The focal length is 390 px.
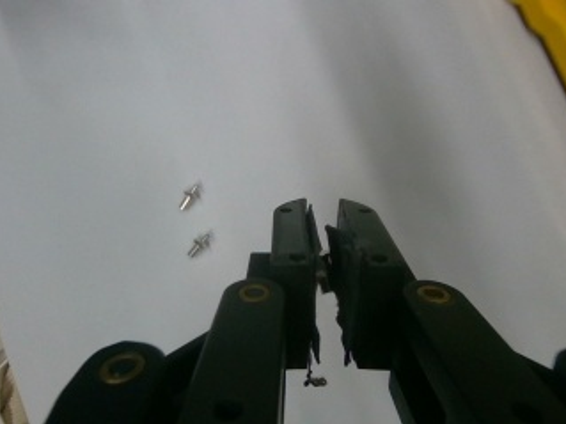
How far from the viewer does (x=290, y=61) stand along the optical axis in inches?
9.48

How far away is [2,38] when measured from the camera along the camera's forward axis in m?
0.24

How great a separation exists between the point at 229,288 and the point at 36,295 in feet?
0.68

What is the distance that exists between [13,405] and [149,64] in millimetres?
261

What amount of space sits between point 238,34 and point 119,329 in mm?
194

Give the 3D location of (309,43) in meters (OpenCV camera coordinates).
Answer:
(0.017, -0.106, 0.242)

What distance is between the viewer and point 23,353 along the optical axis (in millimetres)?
224

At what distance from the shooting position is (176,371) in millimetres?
61

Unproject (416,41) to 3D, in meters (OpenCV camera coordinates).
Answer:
(0.084, -0.108, 0.243)

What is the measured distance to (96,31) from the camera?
9.48 inches

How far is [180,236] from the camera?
0.23 metres

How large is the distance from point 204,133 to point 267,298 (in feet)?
0.60

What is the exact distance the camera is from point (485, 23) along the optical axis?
24.4cm

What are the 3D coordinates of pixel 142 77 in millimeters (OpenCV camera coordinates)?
(-87, -84, 239)

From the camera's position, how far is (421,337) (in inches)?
2.47

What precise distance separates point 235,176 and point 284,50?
0.09 metres

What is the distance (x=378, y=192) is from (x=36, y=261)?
210 mm

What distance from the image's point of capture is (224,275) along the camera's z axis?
0.752ft
